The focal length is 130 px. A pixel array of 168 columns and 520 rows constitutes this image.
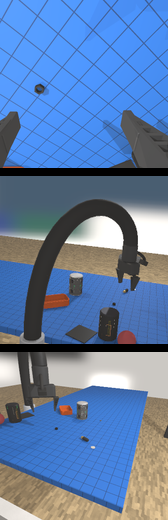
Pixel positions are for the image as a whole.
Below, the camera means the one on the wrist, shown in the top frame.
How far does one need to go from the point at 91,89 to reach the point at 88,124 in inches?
3.27

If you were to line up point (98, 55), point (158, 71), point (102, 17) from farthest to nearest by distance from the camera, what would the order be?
point (158, 71)
point (98, 55)
point (102, 17)

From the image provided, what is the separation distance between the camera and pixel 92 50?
21.9 centimetres

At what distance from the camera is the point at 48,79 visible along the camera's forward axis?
0.758 feet

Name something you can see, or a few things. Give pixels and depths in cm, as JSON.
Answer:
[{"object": "nut", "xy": [38, 91], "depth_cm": 23.3}]

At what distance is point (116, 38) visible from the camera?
0.710ft

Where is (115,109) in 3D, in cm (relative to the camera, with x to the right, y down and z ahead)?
(6.3, 5.2, 27.2)

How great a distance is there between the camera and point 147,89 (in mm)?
260

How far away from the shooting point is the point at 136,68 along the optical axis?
241 mm

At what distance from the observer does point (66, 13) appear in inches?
7.63

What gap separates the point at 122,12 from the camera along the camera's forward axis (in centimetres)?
20.3

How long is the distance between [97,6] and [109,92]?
146mm

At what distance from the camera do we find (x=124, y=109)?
274mm

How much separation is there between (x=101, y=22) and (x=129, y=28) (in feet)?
0.15

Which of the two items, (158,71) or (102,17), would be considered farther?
(158,71)

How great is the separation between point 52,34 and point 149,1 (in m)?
0.15

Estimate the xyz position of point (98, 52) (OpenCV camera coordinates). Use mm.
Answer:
(23, -53, 222)
